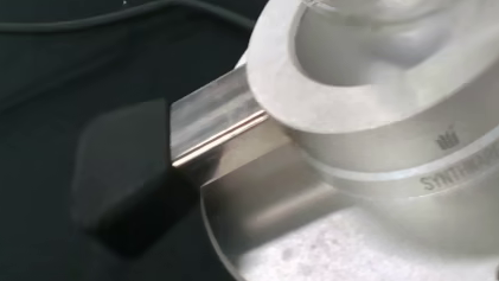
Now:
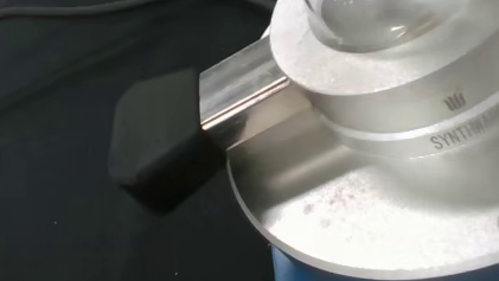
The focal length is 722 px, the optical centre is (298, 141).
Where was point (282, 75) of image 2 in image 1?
[260, 108]
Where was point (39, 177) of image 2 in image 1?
[7, 202]
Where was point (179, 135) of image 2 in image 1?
[147, 174]
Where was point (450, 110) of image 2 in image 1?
[442, 150]
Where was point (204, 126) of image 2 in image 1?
[175, 162]
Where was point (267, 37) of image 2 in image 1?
[243, 66]
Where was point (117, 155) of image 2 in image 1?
[80, 194]
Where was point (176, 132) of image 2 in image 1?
[143, 170]
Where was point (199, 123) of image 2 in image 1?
[169, 160]
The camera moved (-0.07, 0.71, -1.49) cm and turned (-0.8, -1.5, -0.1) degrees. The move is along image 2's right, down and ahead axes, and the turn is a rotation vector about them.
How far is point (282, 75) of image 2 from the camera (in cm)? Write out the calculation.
Match in image 1: (260, 108)
Lens distortion: small
Corrected for the turn = (260, 108) rotated by (0.8, 1.5, 0.1) degrees = (279, 98)
Shift in y = 98 - 75 = 23 px
Pixels from centre = 98 - 141 = -43 px
Depth = (focal length × move down - pixels from centre × move ahead) / shift = (722 × 0.71 - (-43) × (-1.49)) / 23 = (512.62 - 64.07) / 23 = 448.55 / 23 = 19.5 cm
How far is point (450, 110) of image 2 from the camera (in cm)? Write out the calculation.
Match in image 1: (442, 150)
Lens distortion: small
Corrected for the turn = (442, 150) rotated by (0.8, 1.5, 0.1) degrees = (462, 140)
Shift in y = 140 - 110 = 30 px
Pixels from centre = 140 - 141 = -1 px
Depth = (focal length × move down - pixels from centre × move ahead) / shift = (722 × 0.71 - (-1) × (-1.49)) / 30 = (512.62 - 1.49) / 30 = 511.13 / 30 = 17.0 cm
